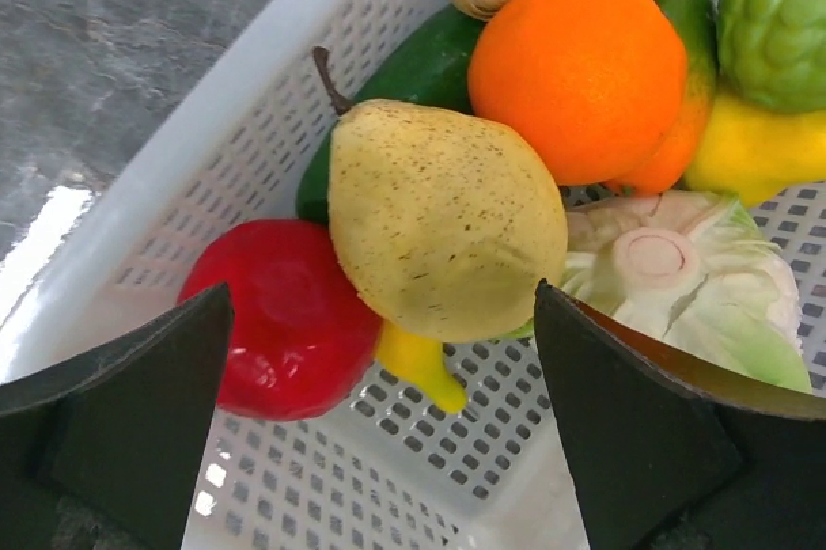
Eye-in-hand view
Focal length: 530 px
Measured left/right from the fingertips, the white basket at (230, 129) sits 4.2 cm left.
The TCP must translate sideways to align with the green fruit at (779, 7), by 15.0 cm right.
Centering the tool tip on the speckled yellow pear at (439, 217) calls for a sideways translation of 1.6 cm right.
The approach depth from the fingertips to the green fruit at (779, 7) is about 10.9 cm.
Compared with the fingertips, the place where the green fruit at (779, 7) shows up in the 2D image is higher.
